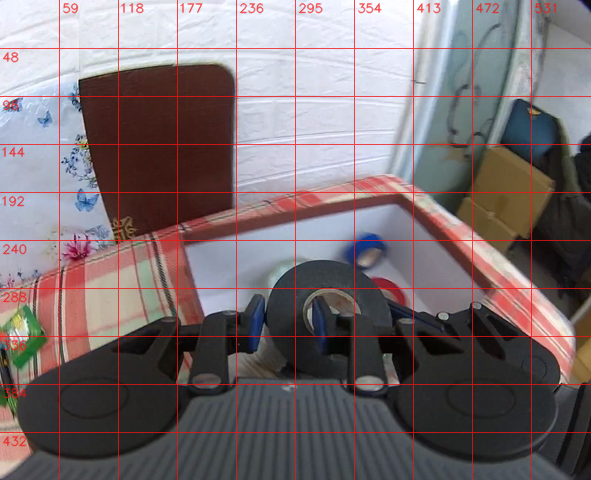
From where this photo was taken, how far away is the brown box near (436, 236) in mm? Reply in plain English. Relative to the camera, the brown box near (436, 236) sits at a depth of 305 millimeters.
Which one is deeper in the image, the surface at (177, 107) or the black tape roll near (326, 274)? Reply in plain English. In terms of distance to the camera, between the black tape roll near (326, 274) and the surface at (177, 107) the larger belongs to the surface at (177, 107).
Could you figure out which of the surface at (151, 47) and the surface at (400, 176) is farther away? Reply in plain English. Comparing the surface at (151, 47) with the surface at (400, 176), the object at greater depth is the surface at (400, 176).
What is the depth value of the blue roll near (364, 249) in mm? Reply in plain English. The range from the camera to the blue roll near (364, 249) is 341 millimeters.
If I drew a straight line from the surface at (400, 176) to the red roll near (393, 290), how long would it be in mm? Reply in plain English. The Euclidean distance from the surface at (400, 176) to the red roll near (393, 290) measures 518 millimeters.
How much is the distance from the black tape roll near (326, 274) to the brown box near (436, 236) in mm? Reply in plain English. The straight-line distance between the black tape roll near (326, 274) and the brown box near (436, 236) is 219 millimeters.
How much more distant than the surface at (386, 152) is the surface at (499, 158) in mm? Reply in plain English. The range offset of the surface at (499, 158) beyond the surface at (386, 152) is 257 millimeters.
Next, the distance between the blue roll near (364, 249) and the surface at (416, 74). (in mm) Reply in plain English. A string stretched from the blue roll near (364, 249) to the surface at (416, 74) would measure 526 millimeters.
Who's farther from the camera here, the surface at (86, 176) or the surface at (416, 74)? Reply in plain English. Of the surface at (86, 176) and the surface at (416, 74), the more remote from the camera is the surface at (416, 74).
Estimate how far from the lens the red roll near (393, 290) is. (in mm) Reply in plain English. The red roll near (393, 290) is at a depth of 328 millimeters.
